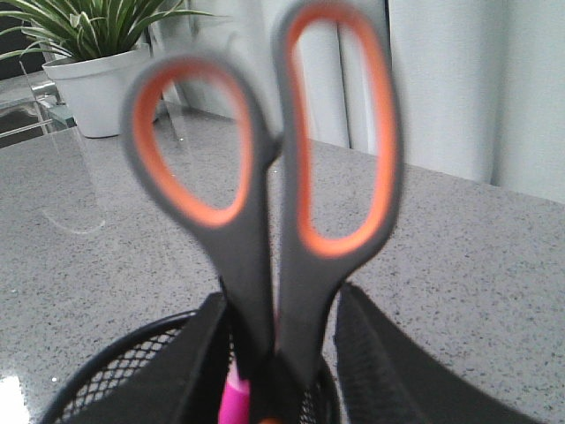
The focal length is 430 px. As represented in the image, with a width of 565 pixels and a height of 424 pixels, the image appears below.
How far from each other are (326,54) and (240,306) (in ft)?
1.534

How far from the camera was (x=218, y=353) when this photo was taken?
0.100 metres

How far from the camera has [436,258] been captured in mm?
325

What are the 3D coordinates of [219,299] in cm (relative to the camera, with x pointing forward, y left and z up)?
(10.6, 1.6, -2.4)

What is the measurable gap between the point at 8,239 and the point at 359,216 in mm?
366

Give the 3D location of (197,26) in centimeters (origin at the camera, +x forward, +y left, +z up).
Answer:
(70.1, 14.3, 28.5)

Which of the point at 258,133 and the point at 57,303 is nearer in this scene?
the point at 258,133

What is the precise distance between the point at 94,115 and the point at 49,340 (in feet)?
1.681

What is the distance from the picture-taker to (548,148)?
382mm

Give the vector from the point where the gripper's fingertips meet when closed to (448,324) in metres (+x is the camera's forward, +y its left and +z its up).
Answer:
(0.147, -0.098, -0.042)

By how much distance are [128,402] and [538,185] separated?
16.65 inches

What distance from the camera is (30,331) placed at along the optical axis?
315 mm

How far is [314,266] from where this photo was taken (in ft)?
0.315

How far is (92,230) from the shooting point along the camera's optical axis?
1.473ft

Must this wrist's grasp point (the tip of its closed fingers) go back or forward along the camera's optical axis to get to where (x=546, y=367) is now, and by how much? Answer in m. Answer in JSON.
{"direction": "forward", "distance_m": 0.111}

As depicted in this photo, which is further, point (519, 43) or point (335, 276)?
point (519, 43)

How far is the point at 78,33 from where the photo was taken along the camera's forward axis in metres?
0.668

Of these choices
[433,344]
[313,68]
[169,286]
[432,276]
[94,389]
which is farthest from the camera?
[313,68]

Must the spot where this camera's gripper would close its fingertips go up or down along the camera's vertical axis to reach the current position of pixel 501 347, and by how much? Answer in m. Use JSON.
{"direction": "down", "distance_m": 0.049}

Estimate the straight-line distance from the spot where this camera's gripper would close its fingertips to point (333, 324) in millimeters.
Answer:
169

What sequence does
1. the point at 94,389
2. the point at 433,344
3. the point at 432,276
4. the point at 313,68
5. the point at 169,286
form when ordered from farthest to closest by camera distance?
the point at 313,68
the point at 169,286
the point at 432,276
the point at 433,344
the point at 94,389

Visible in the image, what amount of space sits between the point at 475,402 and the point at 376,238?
0.039 metres

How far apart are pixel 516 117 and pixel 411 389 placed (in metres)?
0.401

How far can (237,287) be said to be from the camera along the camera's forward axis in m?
0.097

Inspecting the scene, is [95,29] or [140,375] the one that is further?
[95,29]

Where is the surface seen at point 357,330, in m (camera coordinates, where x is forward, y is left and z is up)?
(0.100, -0.017, -0.029)

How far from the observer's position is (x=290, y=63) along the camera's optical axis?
92 mm
